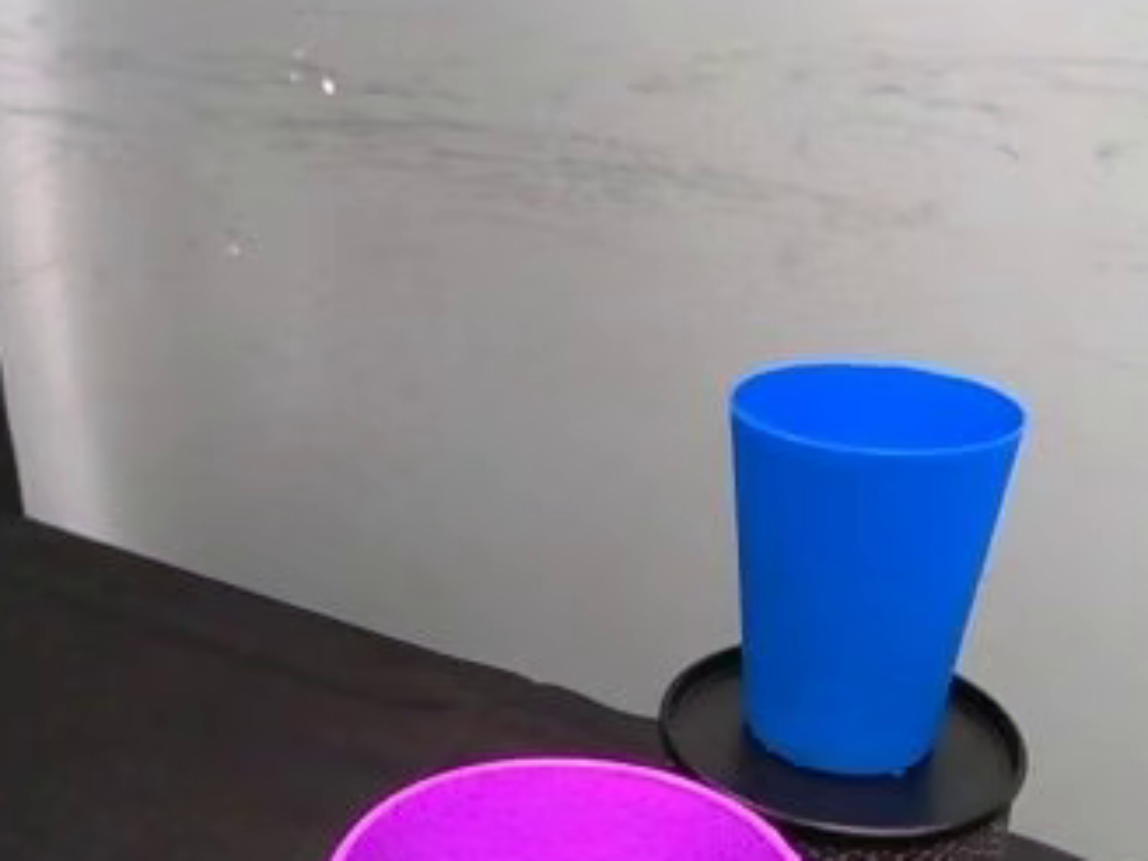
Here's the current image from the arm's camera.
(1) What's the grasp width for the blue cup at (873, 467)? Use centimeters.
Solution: 5.1 cm.
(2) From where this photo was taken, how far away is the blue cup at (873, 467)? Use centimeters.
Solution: 27.5 cm.
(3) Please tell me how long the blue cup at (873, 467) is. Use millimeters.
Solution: 95 mm.
